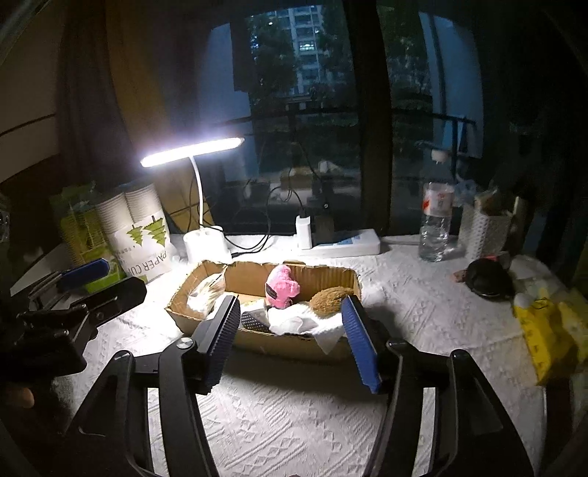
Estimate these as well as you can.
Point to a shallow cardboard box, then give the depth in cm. <279, 347>, 24.8 cm
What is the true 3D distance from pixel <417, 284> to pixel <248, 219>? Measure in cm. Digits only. 47.0
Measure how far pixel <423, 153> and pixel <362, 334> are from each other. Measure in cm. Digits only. 57.0
